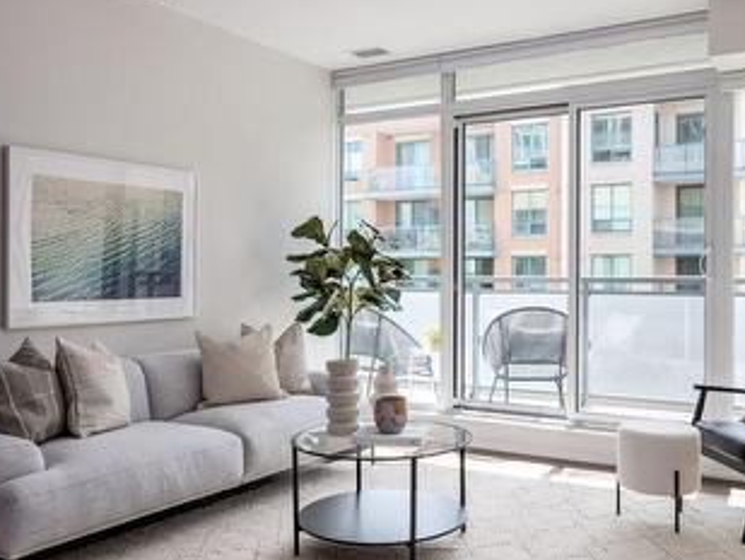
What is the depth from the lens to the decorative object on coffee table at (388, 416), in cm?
352.9
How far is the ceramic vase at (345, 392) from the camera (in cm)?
368.9
